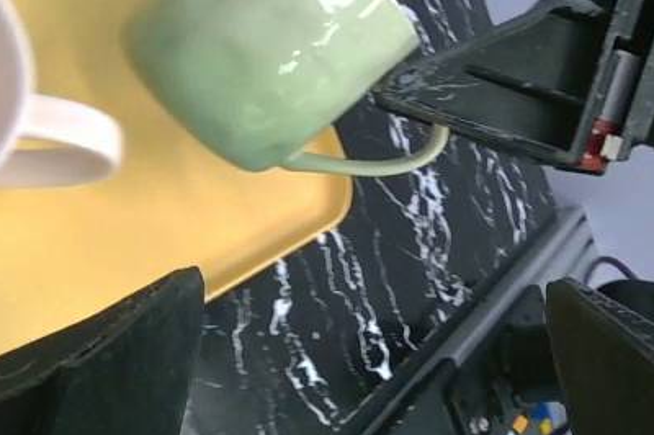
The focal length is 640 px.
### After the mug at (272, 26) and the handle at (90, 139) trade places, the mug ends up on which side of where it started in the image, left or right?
Left.

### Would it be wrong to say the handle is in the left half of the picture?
No.

